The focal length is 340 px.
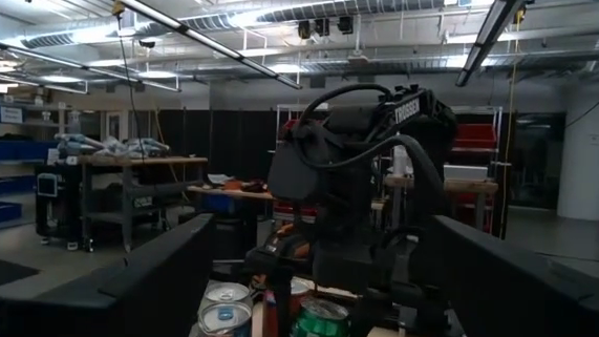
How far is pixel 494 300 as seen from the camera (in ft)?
0.255

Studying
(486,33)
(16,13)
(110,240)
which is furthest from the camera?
(16,13)

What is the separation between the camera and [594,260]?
11.580 ft

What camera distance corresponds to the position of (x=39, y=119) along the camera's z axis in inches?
195.84

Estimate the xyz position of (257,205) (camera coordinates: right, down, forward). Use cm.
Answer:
(-43.4, 37.9, 349.6)

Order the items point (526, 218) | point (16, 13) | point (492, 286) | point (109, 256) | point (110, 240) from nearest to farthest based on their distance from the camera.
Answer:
1. point (492, 286)
2. point (109, 256)
3. point (110, 240)
4. point (16, 13)
5. point (526, 218)

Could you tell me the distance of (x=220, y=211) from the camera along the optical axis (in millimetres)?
3469

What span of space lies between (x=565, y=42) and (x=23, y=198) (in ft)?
24.759

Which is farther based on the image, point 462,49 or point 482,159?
point 462,49

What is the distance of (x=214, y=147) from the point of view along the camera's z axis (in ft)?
16.564

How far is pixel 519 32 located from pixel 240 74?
3.782m

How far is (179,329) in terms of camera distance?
0.080 meters

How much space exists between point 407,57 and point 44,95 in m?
5.588

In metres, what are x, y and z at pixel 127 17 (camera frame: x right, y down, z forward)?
(-2.072, -1.818, 4.045)

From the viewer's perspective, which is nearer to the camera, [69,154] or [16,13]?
[69,154]

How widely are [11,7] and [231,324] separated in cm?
573.8

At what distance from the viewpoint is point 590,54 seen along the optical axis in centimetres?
402.4

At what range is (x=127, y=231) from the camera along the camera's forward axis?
11.464ft

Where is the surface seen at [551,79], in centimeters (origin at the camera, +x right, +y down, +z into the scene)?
(355.5, -126.0, 481.1)

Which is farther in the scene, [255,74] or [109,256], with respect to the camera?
[255,74]

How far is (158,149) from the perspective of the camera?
13.421ft

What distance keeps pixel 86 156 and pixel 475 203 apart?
3.866 metres

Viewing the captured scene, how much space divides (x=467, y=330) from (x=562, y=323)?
31 millimetres
